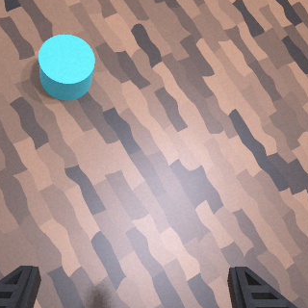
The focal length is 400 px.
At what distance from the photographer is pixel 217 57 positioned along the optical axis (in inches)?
13.48

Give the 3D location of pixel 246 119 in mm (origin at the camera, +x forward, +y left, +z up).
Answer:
(331, -77, 28)

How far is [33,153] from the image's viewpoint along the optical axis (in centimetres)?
28.4

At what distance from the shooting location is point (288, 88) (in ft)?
1.15

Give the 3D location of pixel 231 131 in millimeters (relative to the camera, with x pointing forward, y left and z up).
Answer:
(325, -63, 18)

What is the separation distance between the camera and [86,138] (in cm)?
29.5

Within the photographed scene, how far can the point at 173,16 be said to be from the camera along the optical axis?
0.34 meters

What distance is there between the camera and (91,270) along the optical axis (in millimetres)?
270

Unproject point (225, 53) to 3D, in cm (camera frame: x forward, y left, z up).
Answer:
(34.5, -6.2, 8.7)

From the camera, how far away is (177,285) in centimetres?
28.0

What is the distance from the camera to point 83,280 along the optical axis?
0.27 m

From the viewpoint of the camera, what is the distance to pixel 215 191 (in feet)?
1.01
